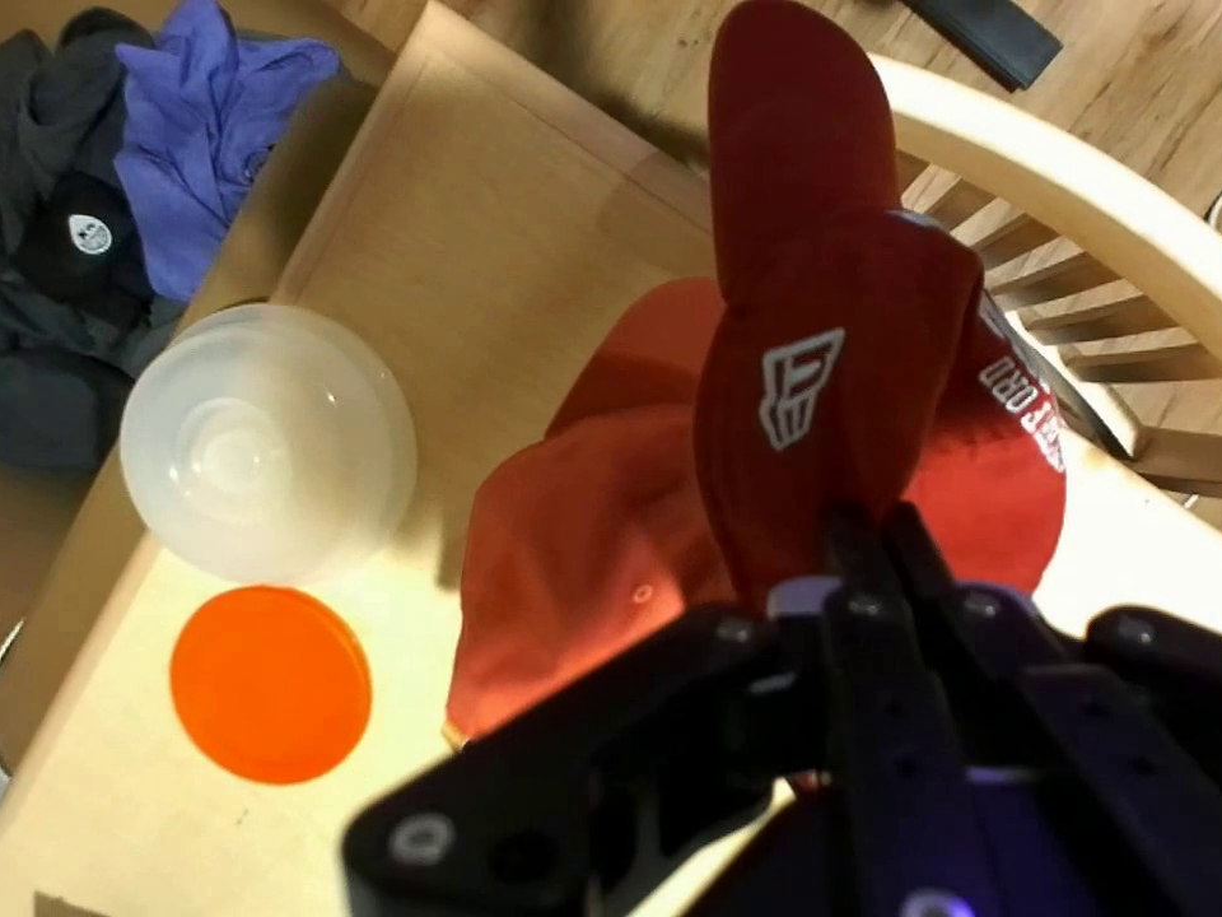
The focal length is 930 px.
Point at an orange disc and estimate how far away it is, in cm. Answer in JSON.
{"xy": [267, 664], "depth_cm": 70.0}
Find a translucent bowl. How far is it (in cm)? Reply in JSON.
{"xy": [267, 456], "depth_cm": 62.2}
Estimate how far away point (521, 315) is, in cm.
64.2
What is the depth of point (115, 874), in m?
0.756
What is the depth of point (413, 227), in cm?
63.8
